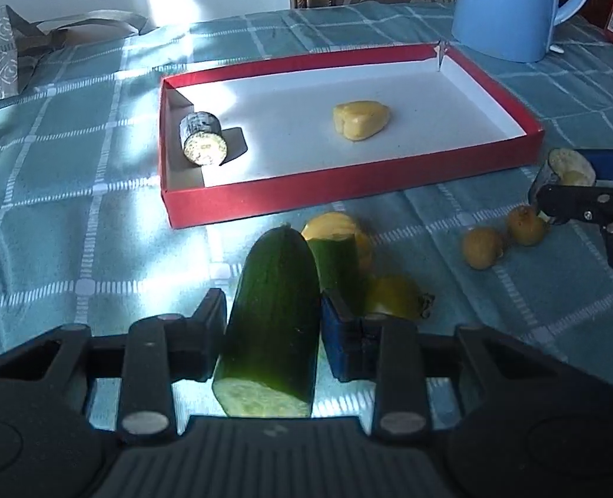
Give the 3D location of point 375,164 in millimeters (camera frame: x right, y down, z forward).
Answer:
(48, -58, 297)

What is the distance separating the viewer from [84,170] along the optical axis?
34.0 cm

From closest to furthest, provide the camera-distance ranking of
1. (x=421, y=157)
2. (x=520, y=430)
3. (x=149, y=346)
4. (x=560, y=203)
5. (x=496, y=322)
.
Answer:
1. (x=520, y=430)
2. (x=149, y=346)
3. (x=560, y=203)
4. (x=496, y=322)
5. (x=421, y=157)

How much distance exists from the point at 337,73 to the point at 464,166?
0.186 meters

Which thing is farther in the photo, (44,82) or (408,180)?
(44,82)

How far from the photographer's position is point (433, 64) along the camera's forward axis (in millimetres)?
456

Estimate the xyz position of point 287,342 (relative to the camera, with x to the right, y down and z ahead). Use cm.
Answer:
(-0.5, 2.7, 12.5)

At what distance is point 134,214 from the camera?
0.306 meters

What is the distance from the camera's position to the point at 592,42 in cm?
60.5

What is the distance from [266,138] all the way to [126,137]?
134mm

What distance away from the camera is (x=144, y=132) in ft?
1.249

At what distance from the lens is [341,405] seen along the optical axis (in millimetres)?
214

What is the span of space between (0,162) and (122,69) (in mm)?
206

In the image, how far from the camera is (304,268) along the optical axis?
0.494ft

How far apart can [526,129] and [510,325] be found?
0.197 metres

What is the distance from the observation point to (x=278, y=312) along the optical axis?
132mm

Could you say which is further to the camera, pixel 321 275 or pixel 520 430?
pixel 321 275

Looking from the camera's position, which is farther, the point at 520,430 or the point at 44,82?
the point at 44,82

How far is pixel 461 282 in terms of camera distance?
0.271 m

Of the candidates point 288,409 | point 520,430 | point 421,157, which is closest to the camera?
point 520,430

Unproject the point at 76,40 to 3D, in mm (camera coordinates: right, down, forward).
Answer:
(-376, -334, 588)

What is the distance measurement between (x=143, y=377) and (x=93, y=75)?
0.516 metres

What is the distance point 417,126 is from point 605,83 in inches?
14.49
